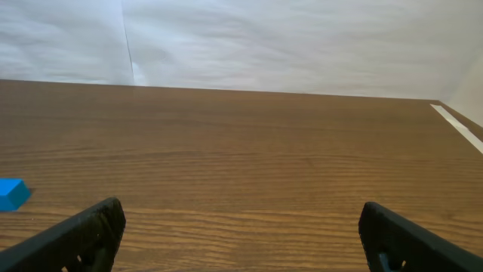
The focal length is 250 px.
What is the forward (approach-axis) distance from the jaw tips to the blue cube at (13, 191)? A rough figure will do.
I'd say 0.14 metres.
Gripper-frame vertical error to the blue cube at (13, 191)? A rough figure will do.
You'd move 0.11 metres down.
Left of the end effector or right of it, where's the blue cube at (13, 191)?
Easy: left.
